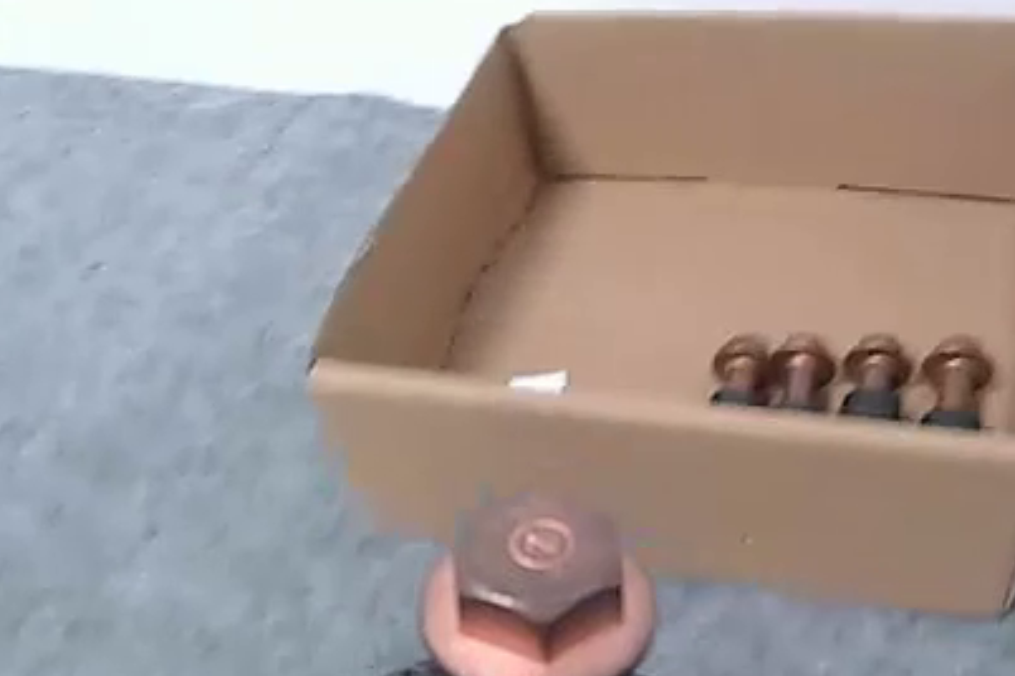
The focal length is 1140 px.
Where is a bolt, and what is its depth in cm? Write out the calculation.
Location: (960, 369)
Endpoints: (925, 378), (986, 385)
Span in pixels = √((986 − 925)² + (385 − 378)²) = 61 px
Physical span ≈ 1.8 cm
Depth = focal length × physical span / span in pixels = 1140 × 1.8 / 61 = 33.6 cm
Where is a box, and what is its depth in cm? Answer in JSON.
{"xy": [640, 190], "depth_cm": 43.7}
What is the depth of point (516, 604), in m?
0.105
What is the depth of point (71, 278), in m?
0.449
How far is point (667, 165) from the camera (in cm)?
43.5
